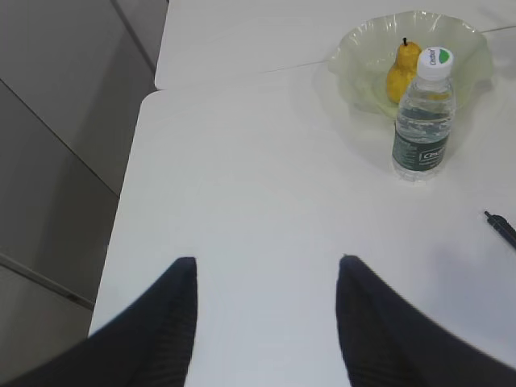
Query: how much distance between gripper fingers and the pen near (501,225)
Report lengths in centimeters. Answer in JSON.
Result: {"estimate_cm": 42.4}
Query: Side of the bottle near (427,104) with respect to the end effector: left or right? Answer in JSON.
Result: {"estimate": "right"}
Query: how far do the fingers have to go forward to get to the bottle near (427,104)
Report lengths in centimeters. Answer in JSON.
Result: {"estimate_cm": 31.3}
